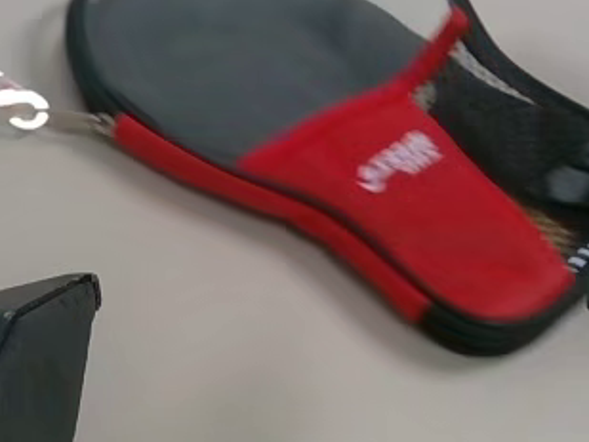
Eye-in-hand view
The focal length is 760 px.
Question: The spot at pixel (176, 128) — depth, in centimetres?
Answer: ~31.2cm.

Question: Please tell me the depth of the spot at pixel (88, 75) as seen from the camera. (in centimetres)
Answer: ~33.3cm.

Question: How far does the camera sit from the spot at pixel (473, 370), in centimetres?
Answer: ~25.2cm.

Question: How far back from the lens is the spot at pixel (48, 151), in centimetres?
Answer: ~31.0cm.

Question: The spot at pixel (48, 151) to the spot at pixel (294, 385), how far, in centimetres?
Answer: ~15.0cm.

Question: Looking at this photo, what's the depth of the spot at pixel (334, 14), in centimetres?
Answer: ~40.4cm.

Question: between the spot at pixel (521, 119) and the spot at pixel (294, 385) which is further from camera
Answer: The spot at pixel (521, 119).

